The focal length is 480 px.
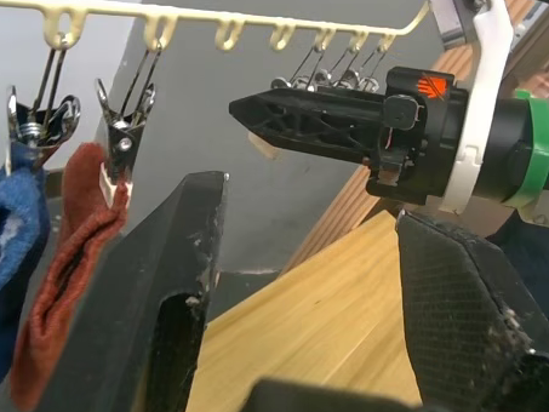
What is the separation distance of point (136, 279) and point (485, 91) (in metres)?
0.166

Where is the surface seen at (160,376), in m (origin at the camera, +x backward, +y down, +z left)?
(-0.068, 0.024, 0.016)

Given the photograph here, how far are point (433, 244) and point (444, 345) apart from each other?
1.9 cm

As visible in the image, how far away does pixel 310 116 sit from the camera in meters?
0.203

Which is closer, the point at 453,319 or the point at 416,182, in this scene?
the point at 453,319

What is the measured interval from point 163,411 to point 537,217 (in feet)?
0.611

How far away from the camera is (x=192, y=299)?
6.3cm

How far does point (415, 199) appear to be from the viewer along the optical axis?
0.675ft

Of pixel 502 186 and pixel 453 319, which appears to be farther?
pixel 502 186

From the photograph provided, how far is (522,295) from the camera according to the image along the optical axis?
0.229 feet

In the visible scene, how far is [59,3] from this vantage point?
14.5 centimetres

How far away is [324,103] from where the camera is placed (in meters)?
0.204

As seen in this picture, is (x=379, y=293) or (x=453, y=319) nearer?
(x=453, y=319)

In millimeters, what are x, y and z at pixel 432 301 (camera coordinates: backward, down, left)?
(-84, 17, -28)

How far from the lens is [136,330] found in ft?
0.186

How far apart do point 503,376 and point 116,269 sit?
5.4cm

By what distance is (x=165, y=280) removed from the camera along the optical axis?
0.209 feet
